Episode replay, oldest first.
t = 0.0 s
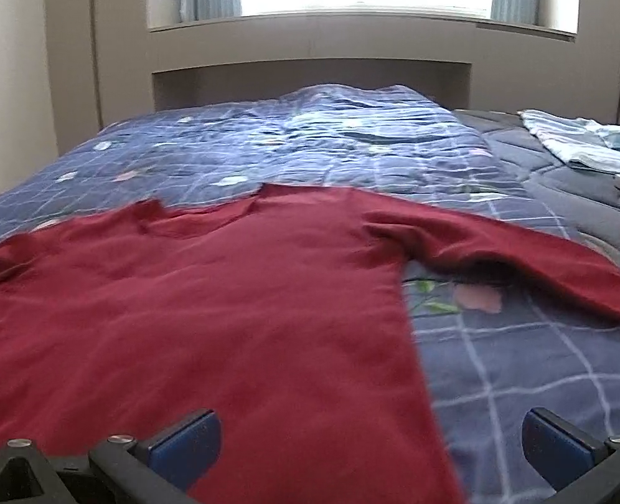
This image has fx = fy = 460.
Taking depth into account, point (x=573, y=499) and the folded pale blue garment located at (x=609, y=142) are 1212 mm apart.
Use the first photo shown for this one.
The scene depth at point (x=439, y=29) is 1730 mm.
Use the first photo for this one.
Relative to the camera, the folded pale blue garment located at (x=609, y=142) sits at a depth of 984 mm.
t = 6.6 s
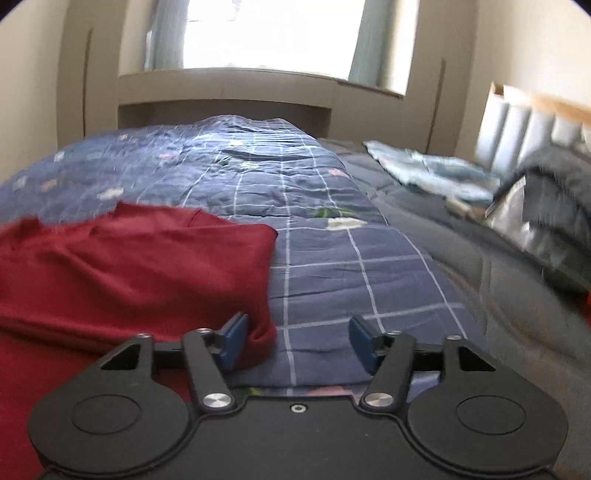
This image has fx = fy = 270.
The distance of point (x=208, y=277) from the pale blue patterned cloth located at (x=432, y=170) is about 907 mm.
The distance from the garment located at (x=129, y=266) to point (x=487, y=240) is 573 mm.
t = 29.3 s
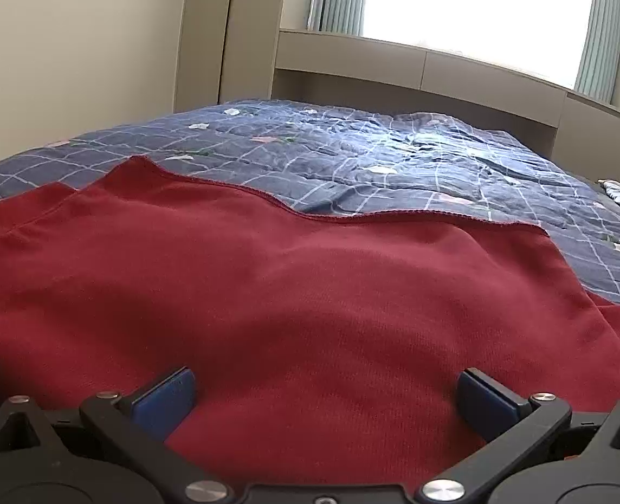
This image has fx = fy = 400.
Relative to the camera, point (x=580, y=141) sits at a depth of 1555 mm.
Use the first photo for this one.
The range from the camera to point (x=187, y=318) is 328 mm.
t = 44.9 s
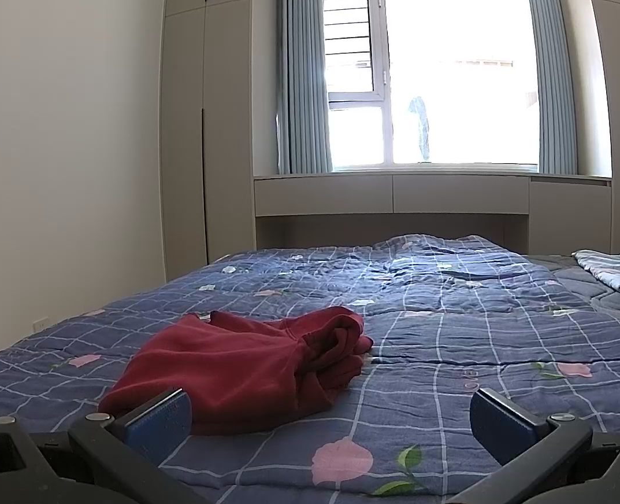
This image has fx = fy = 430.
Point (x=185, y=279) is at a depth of 1113 mm.
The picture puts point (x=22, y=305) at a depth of 1335 mm.
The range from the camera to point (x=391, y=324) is 609 mm.
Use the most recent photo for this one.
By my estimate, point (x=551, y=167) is 2256 mm from the camera.
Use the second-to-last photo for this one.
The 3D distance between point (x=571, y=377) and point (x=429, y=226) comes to 168 mm.
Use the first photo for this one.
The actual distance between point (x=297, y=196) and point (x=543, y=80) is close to 1731 mm.
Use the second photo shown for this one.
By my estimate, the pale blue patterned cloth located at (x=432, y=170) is 854 mm from the camera.
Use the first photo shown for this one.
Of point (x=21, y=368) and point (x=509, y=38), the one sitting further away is point (x=509, y=38).
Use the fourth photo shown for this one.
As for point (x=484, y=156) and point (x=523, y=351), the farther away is point (x=484, y=156).
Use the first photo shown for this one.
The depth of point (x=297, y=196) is 550 mm.
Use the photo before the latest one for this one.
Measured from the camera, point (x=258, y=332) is 165 mm away.
